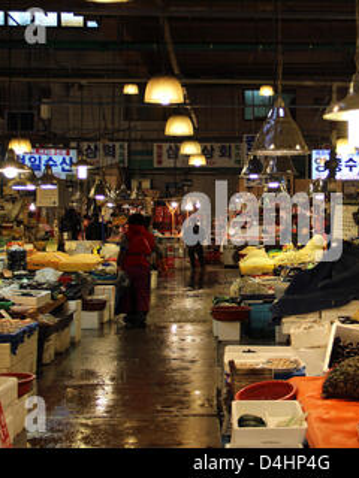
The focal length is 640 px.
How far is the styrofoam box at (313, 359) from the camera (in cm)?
580.5
